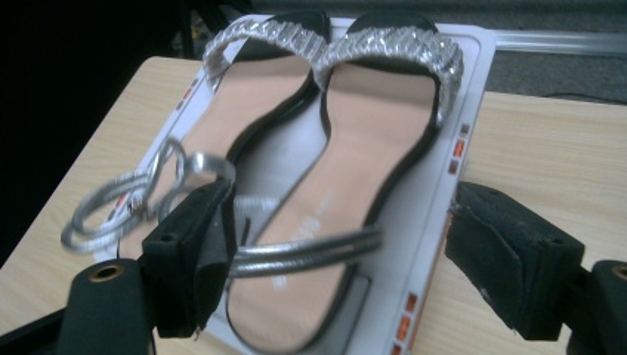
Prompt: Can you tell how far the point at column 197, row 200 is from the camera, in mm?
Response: 85mm

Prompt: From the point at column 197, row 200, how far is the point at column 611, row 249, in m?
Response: 0.365m

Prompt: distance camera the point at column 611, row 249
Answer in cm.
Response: 28.7cm

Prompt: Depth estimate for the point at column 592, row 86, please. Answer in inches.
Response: 36.0in

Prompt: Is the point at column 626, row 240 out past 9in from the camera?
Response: yes

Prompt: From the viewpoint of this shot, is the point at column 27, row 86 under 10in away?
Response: no

